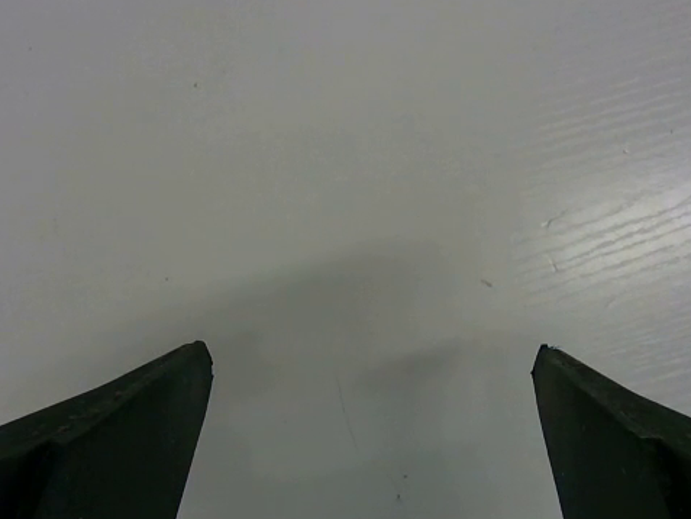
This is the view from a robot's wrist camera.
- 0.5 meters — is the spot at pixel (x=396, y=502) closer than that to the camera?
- Yes
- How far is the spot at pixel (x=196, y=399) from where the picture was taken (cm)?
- Roughly 14.3 centimeters from the viewpoint.
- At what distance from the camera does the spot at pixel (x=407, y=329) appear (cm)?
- Looks like 22.4 centimeters.
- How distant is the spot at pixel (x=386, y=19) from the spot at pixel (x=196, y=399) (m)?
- About 0.166 meters, straight-line.
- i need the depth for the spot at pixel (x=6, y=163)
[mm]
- It's about 269 millimeters away.
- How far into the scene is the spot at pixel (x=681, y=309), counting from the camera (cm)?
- It's about 20.0 centimeters away.
